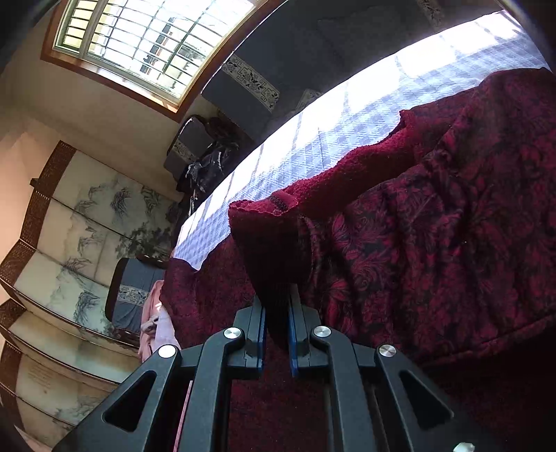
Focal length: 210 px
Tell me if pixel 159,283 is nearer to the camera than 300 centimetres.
Yes.
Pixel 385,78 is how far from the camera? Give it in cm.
19.9 centimetres.
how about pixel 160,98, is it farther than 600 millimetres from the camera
Yes.
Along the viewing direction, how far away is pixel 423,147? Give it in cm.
12.7 centimetres.
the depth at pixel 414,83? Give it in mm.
160 millimetres.
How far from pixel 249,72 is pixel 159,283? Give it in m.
1.406 metres.
